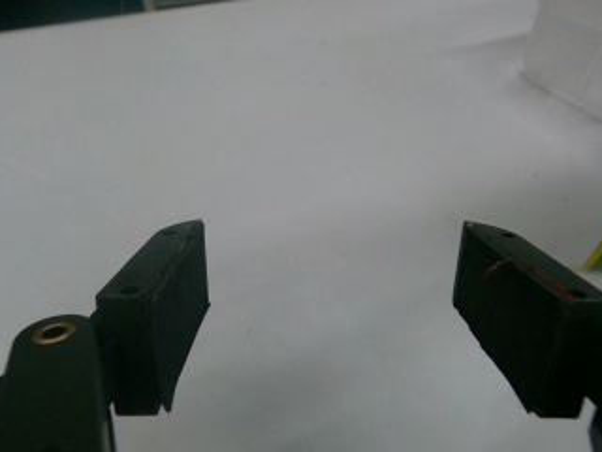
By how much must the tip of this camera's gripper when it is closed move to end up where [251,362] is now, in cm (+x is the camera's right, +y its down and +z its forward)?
(-2.6, 4.4, 4.1)

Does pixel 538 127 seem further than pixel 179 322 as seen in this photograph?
Yes

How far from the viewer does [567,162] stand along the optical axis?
0.25 metres

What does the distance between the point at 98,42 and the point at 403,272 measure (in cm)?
31.0

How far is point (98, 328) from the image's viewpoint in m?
0.07

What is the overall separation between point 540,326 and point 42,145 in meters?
0.26

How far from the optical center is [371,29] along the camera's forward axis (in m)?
0.37

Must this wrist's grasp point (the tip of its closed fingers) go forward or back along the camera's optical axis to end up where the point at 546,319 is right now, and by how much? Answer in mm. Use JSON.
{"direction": "back", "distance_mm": 42}

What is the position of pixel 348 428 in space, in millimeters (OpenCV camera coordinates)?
(16, 70, 140)

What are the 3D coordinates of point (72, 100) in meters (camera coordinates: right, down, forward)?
(-0.154, -0.084, 0.271)

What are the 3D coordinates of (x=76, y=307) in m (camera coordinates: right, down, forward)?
(-0.093, 0.034, 0.166)

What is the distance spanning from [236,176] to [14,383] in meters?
0.18

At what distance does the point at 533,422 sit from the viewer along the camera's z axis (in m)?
0.14

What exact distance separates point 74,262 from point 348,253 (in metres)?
0.12

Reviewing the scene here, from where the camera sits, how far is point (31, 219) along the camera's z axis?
0.20 meters

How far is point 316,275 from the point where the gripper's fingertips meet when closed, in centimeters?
7.1

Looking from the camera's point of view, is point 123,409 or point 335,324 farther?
point 335,324

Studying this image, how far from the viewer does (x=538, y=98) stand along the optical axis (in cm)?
29.6

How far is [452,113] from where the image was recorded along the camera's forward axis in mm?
278

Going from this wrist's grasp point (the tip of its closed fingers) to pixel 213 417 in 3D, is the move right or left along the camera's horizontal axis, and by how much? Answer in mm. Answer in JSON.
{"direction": "left", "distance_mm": 38}

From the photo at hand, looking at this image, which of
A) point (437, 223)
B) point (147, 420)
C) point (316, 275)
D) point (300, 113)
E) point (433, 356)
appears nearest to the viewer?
point (147, 420)

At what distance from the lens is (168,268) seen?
79mm

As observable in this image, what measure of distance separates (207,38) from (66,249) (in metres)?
0.23

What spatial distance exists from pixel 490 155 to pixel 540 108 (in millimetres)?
79

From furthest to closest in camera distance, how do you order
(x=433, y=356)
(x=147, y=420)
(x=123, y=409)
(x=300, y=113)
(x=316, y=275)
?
(x=300, y=113)
(x=316, y=275)
(x=433, y=356)
(x=147, y=420)
(x=123, y=409)

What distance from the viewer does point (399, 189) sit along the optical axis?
0.735ft

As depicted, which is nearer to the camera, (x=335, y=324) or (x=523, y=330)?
(x=523, y=330)
